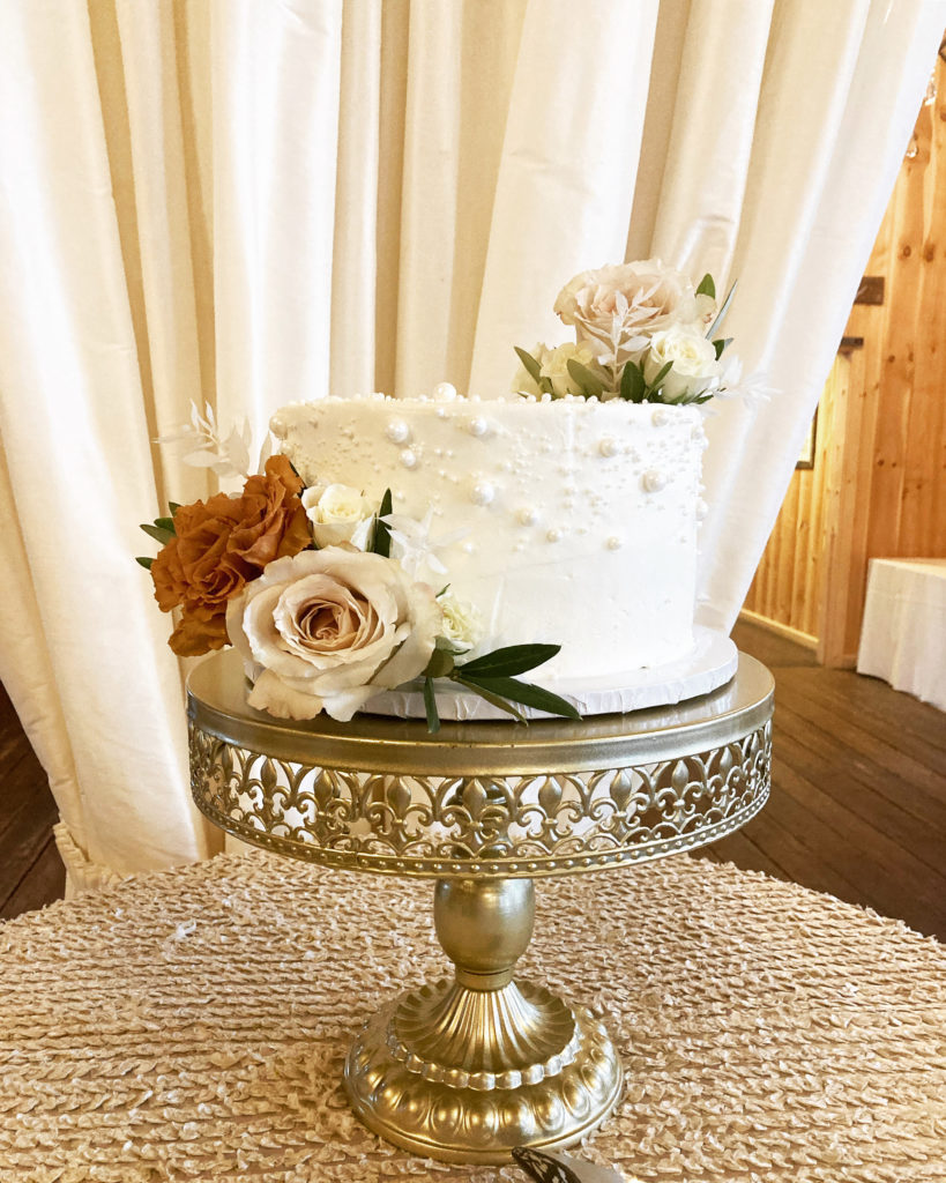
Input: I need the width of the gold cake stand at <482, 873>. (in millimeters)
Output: 278 millimeters
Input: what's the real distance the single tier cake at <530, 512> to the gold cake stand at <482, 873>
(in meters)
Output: 0.191 meters
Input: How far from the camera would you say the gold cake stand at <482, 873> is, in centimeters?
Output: 70.3 centimeters
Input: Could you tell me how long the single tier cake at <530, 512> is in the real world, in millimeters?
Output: 237 millimeters
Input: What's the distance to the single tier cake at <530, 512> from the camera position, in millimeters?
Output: 774 millimeters
